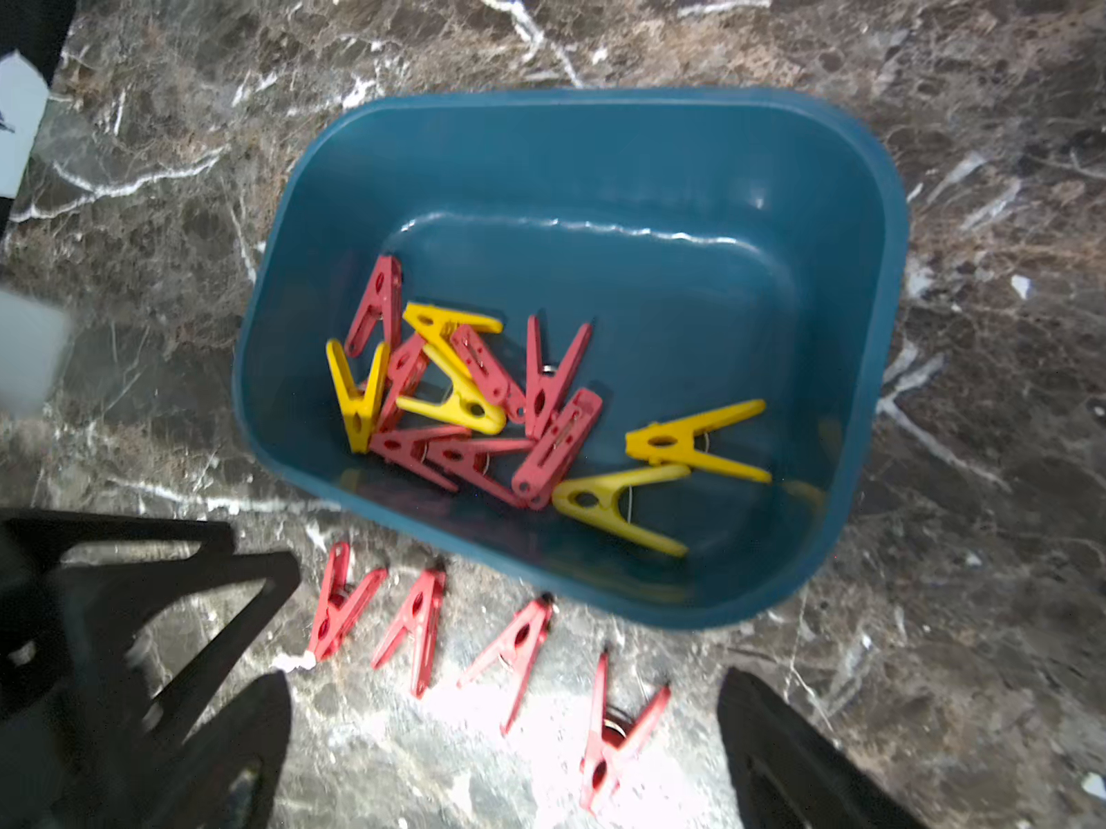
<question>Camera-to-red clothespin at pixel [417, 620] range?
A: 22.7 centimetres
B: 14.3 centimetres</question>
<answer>A</answer>
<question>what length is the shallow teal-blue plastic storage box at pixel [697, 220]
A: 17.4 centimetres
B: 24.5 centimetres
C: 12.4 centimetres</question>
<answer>B</answer>
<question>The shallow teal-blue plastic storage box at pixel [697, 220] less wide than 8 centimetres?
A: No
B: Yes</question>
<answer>A</answer>
